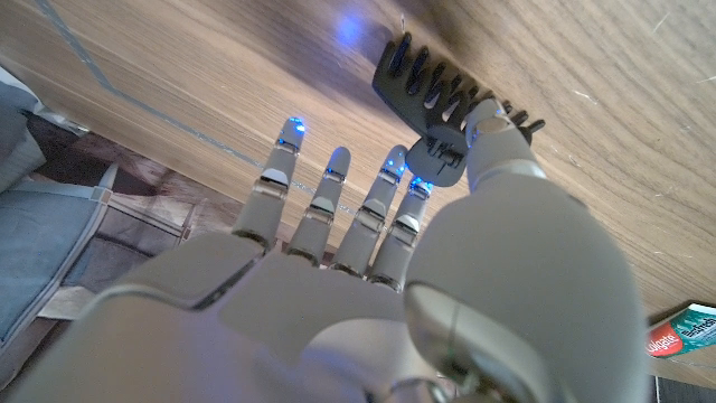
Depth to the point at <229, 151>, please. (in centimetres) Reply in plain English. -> Around 35.6cm.
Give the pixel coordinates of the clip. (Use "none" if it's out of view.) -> <449, 91>
